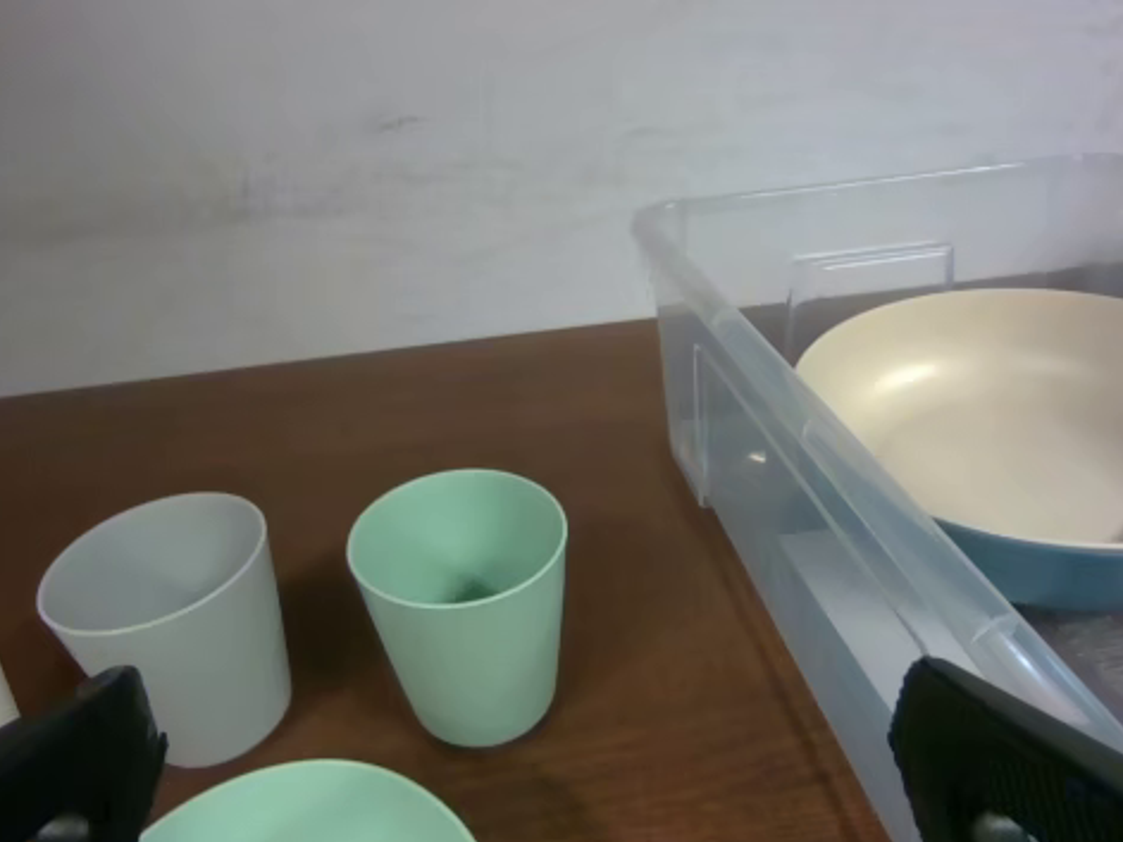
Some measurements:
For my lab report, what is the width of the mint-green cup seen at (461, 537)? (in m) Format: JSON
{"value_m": 0.065}
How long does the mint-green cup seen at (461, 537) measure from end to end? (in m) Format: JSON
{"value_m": 0.101}
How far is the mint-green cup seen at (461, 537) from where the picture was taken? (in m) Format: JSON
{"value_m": 0.315}
